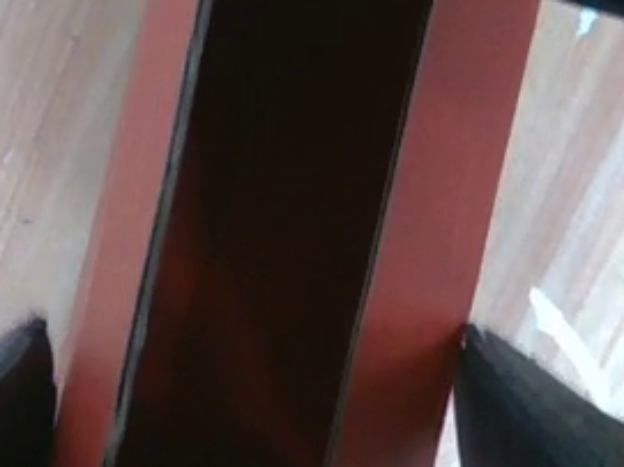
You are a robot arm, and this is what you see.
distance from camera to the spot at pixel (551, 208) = 21.2 centimeters.
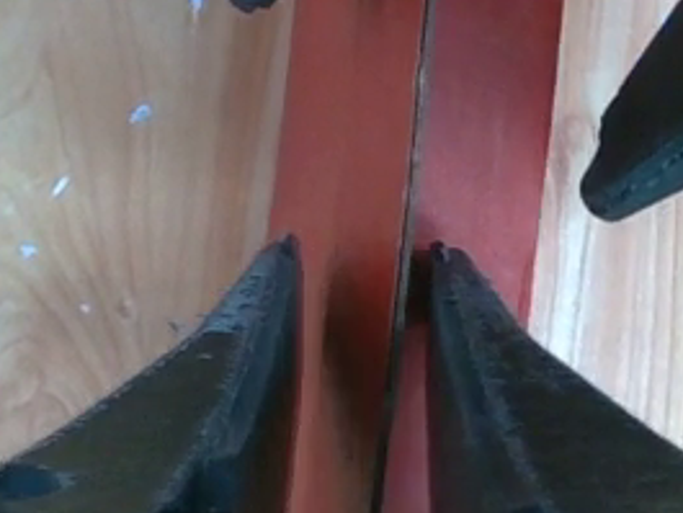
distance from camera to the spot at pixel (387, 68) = 13.5 centimeters.
